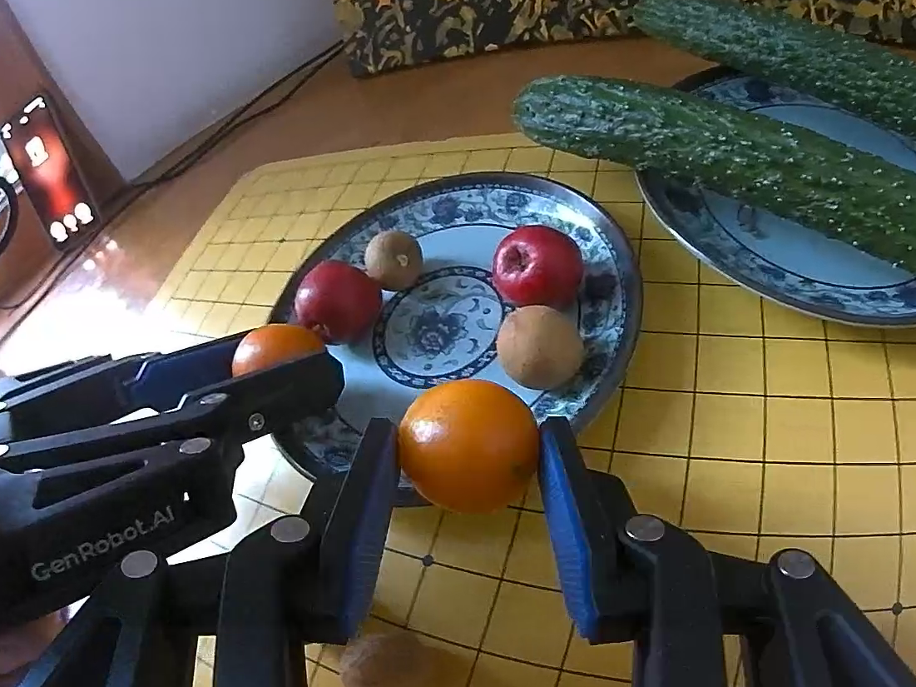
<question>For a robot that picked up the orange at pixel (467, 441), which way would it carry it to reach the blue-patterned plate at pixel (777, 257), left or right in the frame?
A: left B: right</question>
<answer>B</answer>
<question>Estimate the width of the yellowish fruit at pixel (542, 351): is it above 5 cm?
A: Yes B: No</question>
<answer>B</answer>
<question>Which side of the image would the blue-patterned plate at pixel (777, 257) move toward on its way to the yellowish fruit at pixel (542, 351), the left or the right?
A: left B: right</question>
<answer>A</answer>
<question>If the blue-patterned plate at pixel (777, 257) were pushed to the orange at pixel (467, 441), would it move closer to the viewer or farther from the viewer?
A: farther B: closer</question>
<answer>B</answer>
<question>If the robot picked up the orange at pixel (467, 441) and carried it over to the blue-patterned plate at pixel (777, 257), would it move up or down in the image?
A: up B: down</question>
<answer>A</answer>
